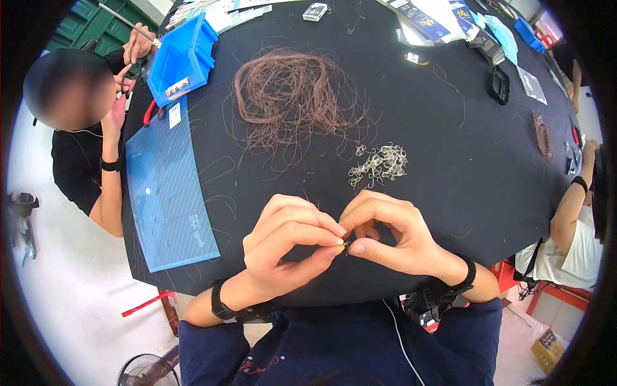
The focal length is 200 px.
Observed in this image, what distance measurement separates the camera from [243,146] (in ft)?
0.92

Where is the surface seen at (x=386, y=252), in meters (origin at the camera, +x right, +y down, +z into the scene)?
(0.068, 0.051, 0.155)

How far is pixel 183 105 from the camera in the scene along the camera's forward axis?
29.8cm

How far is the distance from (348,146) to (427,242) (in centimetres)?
16.5

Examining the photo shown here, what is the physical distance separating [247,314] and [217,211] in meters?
0.16

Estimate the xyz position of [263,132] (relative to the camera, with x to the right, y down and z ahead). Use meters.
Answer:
(-0.066, -0.092, 0.276)

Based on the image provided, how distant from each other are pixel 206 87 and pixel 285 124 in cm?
18.6

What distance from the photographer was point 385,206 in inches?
6.17

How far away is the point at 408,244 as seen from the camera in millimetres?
156

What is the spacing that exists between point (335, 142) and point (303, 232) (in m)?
0.17

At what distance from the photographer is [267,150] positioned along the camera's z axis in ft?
0.90

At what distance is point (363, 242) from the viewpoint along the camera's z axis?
0.16 meters

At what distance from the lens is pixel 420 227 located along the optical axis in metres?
0.15

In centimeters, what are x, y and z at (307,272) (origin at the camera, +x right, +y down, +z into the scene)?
(-0.1, 6.7, 15.7)

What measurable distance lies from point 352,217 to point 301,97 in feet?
0.66

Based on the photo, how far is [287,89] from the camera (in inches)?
10.68

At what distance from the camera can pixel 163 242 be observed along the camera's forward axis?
296mm
